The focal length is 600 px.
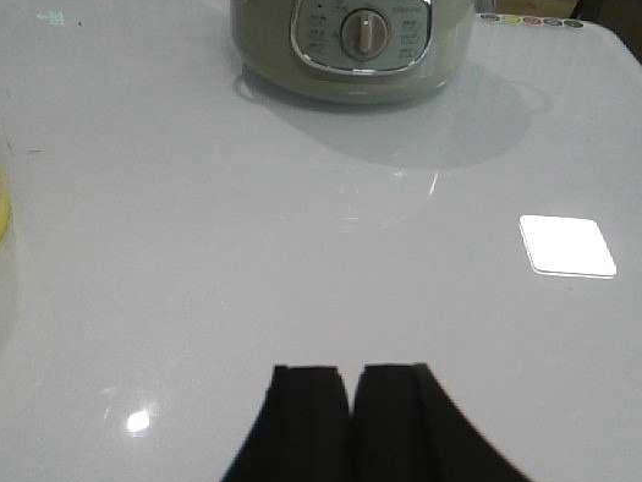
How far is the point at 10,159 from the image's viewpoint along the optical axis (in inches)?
19.46

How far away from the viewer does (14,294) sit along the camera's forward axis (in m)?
0.385

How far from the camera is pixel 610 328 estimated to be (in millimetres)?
387

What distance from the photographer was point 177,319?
37.5cm

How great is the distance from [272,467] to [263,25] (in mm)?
517

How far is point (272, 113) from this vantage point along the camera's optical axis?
0.577 m

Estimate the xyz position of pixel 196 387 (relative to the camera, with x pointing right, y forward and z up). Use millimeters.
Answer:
(-69, 339, -82)

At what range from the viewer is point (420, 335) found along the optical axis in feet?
1.222

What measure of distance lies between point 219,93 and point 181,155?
0.114 meters

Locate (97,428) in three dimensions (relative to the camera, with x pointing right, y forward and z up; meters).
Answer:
(-0.115, 0.317, -0.097)

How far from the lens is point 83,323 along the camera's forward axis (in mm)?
369

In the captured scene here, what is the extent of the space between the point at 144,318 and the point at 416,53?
32.9 centimetres

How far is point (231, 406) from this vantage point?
13.01 inches

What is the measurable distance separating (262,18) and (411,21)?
0.134 m

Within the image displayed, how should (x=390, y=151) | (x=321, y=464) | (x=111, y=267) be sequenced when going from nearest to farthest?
(x=321, y=464) → (x=111, y=267) → (x=390, y=151)

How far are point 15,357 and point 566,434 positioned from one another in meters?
0.310

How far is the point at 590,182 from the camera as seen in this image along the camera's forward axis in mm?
519

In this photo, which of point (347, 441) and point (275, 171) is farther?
point (275, 171)

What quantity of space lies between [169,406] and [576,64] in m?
0.618

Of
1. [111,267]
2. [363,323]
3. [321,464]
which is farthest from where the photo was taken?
[111,267]

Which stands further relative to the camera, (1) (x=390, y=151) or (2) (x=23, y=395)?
(1) (x=390, y=151)

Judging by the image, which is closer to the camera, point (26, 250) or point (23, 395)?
point (23, 395)

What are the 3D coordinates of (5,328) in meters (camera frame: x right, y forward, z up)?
(-0.185, 0.364, -0.051)
